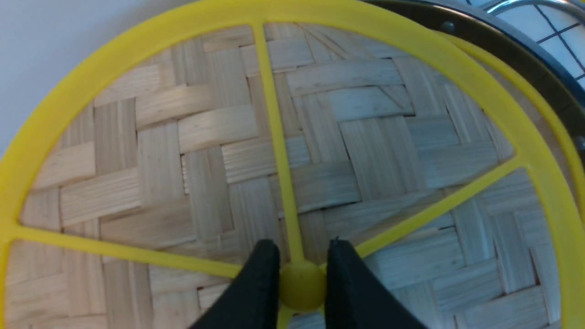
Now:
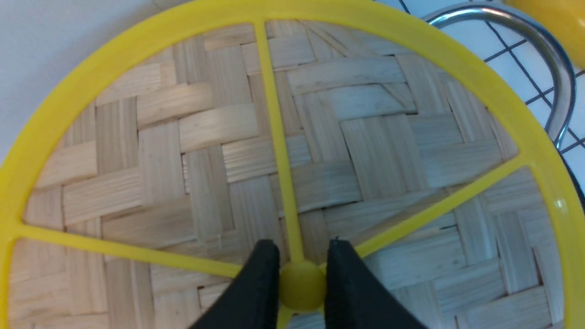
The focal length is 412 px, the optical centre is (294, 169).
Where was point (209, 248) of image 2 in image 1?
moved
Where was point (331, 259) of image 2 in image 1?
on the gripper
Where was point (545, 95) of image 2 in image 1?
out of view
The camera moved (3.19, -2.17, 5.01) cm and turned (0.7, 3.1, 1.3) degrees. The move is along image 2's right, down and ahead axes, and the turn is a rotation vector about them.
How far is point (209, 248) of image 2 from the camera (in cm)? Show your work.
In image 1: it moved, so can't triangulate
Estimated depth ≈ 13.7 cm
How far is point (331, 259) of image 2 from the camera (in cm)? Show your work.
In image 1: it moves with the camera, so can't triangulate
Estimated depth ≈ 10.5 cm
